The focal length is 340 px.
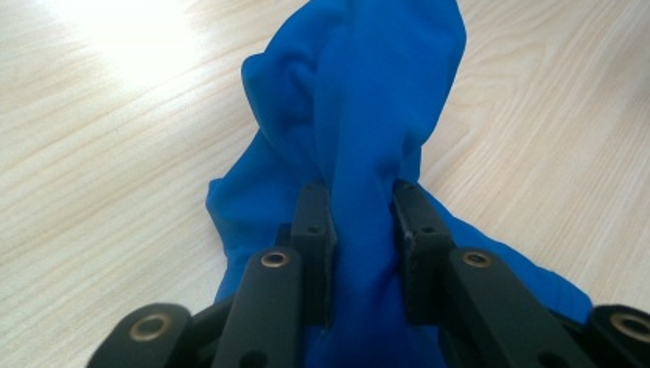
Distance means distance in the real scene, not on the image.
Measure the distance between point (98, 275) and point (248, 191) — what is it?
6.9 centimetres

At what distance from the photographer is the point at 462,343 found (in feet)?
0.218

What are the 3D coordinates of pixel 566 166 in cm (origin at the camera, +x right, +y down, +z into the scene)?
(14.4, -1.0, 19.9)

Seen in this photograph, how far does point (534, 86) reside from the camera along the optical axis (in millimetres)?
234

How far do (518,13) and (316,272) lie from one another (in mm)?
309

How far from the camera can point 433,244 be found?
0.076 metres

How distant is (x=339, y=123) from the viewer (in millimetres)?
93

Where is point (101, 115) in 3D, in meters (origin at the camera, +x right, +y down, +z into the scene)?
(-0.117, -0.036, 0.176)

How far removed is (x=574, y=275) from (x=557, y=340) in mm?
146

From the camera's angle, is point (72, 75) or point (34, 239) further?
point (72, 75)

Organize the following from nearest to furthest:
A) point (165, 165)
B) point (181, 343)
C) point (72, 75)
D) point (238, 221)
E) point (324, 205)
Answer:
point (181, 343) → point (324, 205) → point (238, 221) → point (165, 165) → point (72, 75)

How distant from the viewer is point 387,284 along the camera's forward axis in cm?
8.6

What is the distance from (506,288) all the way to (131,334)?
66 mm

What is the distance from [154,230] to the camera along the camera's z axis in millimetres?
148

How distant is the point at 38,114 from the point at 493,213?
9.45 inches

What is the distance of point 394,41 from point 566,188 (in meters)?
0.157

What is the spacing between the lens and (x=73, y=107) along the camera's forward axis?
0.176m

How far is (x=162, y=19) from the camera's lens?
22.0 cm

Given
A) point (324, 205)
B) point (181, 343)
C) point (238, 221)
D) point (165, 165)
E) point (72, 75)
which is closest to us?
point (181, 343)

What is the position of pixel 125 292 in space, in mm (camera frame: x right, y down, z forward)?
(-80, 44, 134)

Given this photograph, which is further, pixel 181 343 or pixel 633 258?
pixel 633 258

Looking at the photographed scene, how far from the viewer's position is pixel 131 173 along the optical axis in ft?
0.529

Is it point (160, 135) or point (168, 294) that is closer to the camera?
point (168, 294)
